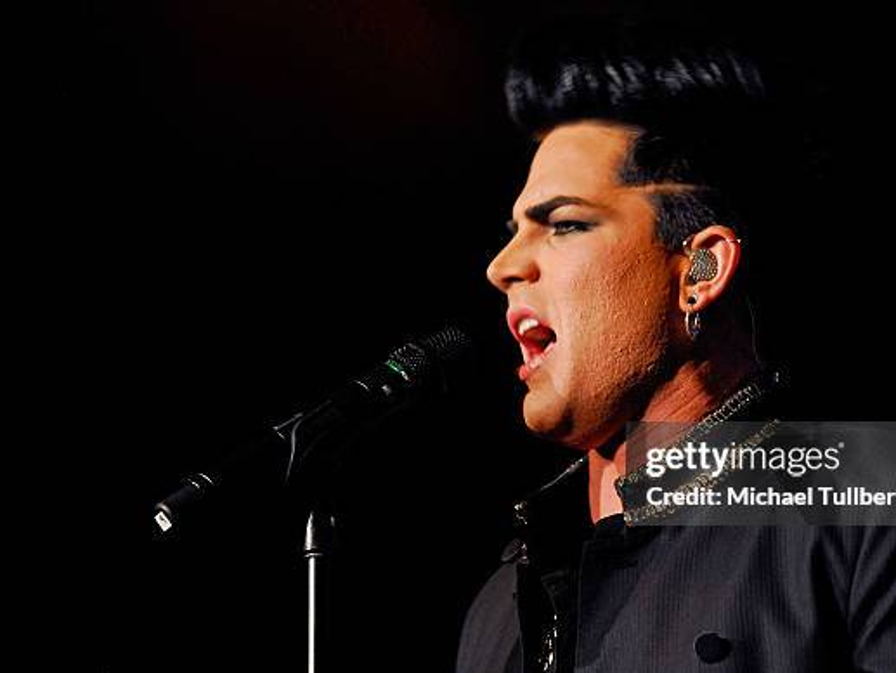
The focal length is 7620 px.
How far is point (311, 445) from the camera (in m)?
5.047
